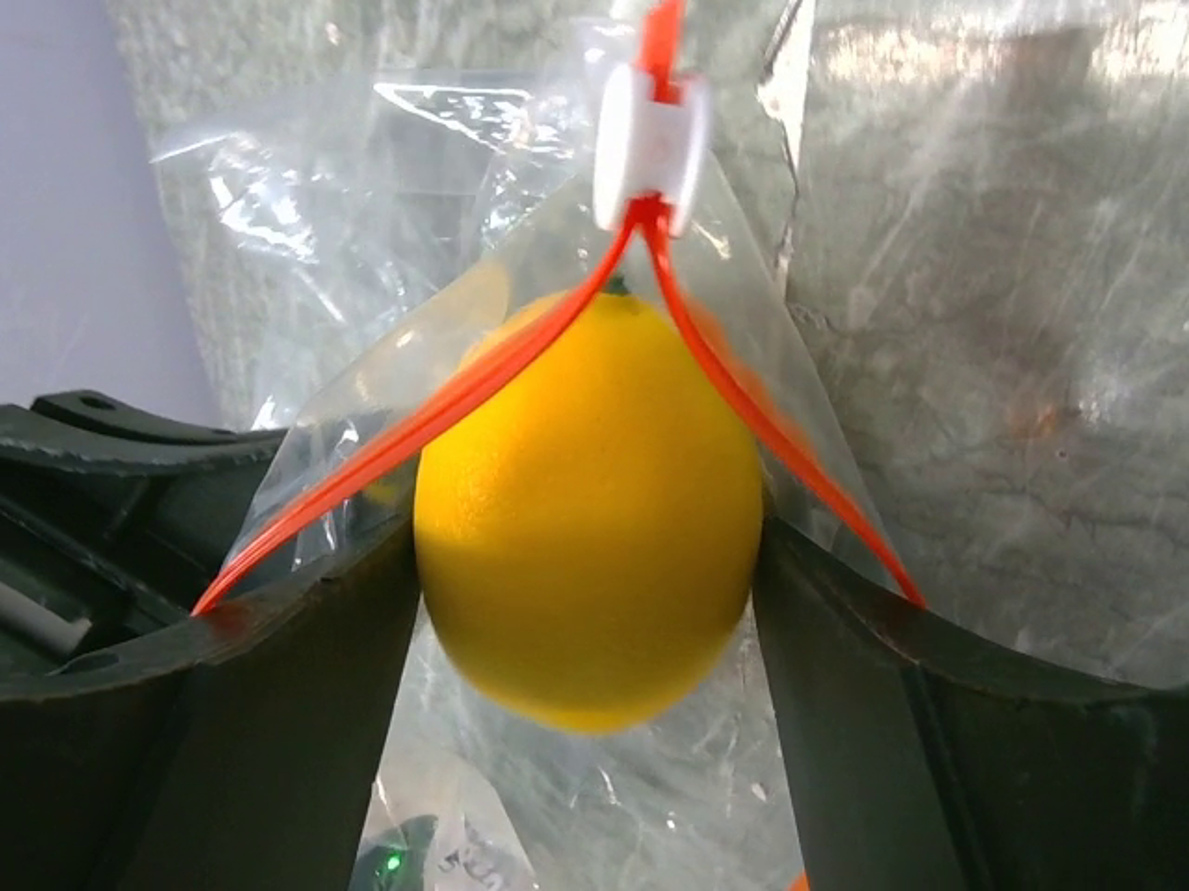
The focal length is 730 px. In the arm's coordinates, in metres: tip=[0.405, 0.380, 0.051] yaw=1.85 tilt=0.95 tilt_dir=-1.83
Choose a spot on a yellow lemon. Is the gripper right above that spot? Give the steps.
Yellow lemon: pixel (587, 511)
Where the gripper would land: (583, 532)
Gap right in the image ≈ 0.020 m
Gap up in the image ≈ 0.020 m
Image right, in the arm's axes = (cos(yaw), sin(yaw)) = (cos(1.85), sin(1.85)) = (-0.276, 0.961)
Image up, in the arm's axes = (-sin(yaw), cos(yaw)) = (-0.961, -0.276)
Move = gap right · image right + gap up · image up = 0.020 · (-0.276, 0.961) + 0.020 · (-0.961, -0.276) = (-0.025, 0.014) m
Target = tip + move = (0.405, 0.380) + (-0.025, 0.014) = (0.380, 0.394) m
Distance to move = √((-0.025)² + 0.014²) = 0.029 m
Lined up (within 0.02 m)? 0.029 ≥ 0.02, so no
